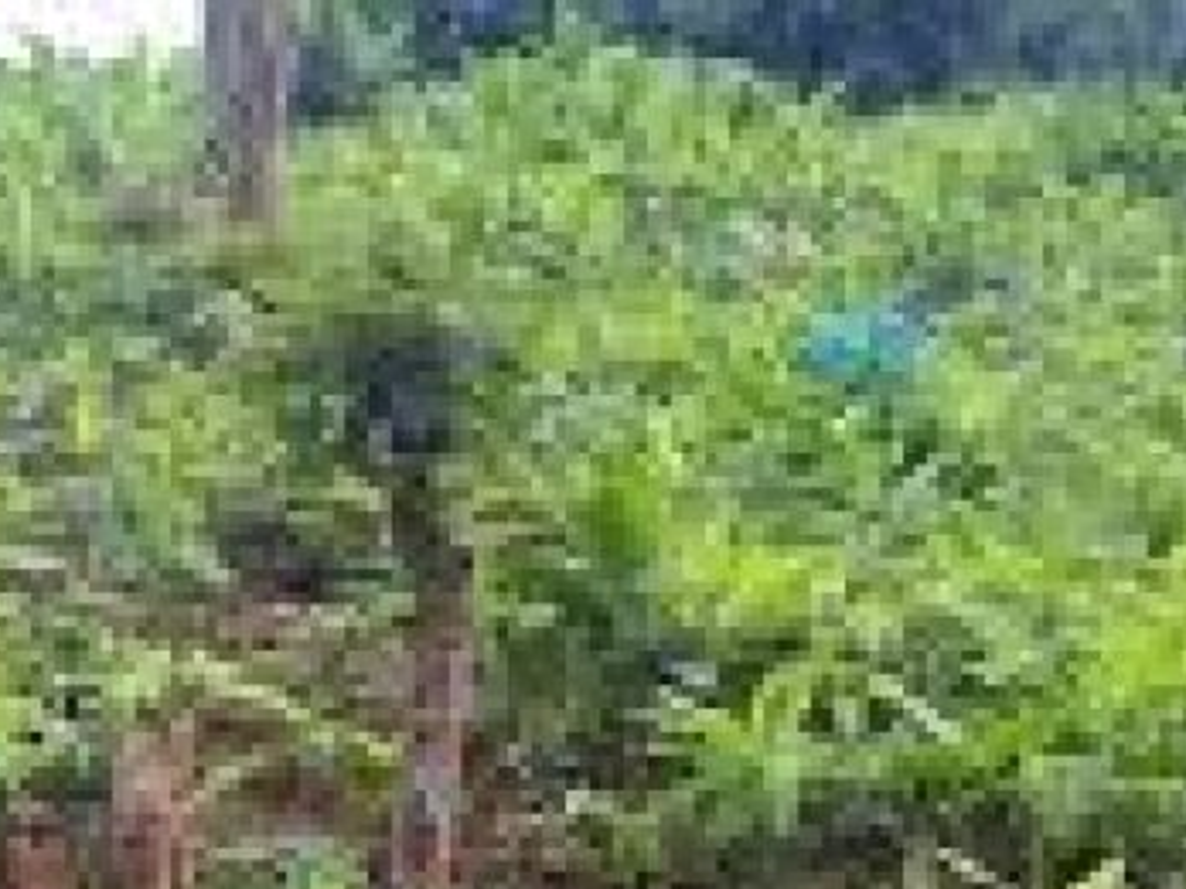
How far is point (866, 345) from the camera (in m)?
12.250
